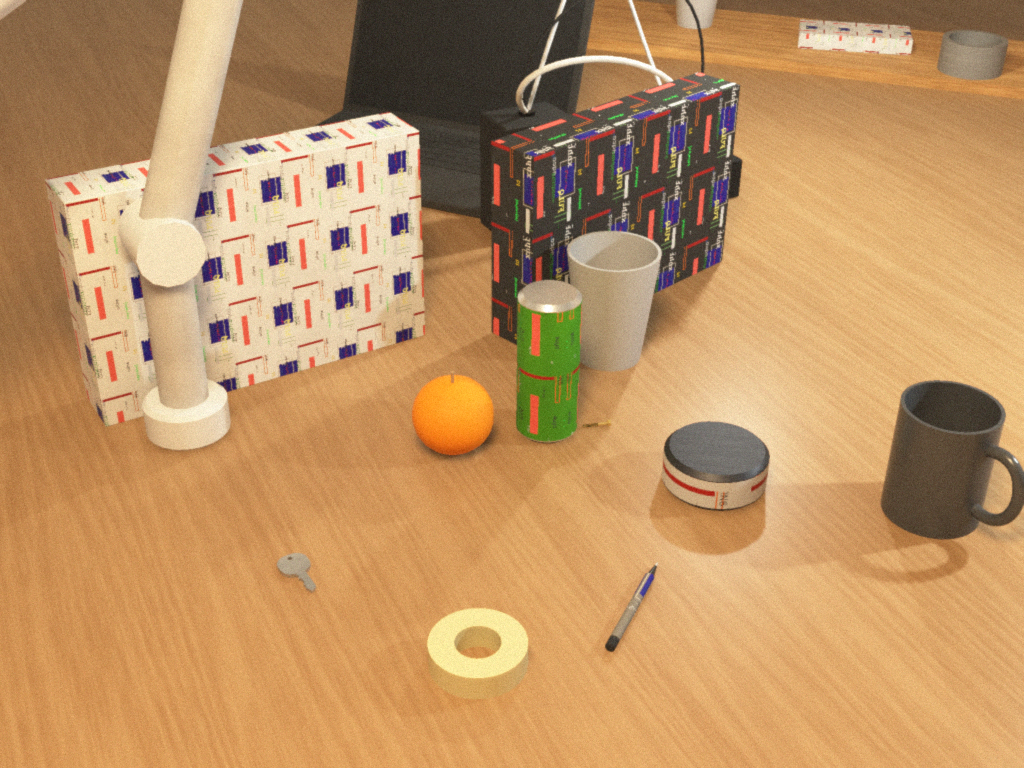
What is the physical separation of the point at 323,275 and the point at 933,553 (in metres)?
0.574

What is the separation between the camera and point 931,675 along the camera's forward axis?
0.864 meters

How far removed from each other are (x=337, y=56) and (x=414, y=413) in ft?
3.673

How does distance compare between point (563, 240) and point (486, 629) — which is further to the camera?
point (563, 240)

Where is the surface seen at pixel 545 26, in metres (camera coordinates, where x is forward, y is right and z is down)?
(1.648, 0.043, -0.460)

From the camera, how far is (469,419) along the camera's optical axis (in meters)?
1.046

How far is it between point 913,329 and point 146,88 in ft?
3.874

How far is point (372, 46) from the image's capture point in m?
1.749

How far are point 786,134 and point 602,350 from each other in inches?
27.47

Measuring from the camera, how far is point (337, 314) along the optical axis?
46.85 inches

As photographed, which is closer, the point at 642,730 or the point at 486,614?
the point at 642,730

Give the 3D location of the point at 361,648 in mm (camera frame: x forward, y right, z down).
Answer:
(881, -104, 182)

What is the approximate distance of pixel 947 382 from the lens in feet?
3.285

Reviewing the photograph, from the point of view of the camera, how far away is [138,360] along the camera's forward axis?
3.611 ft

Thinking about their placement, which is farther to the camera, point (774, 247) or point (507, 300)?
point (774, 247)

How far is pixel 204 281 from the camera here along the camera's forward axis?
3.610 ft

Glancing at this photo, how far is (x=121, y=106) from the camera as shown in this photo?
1.816 m
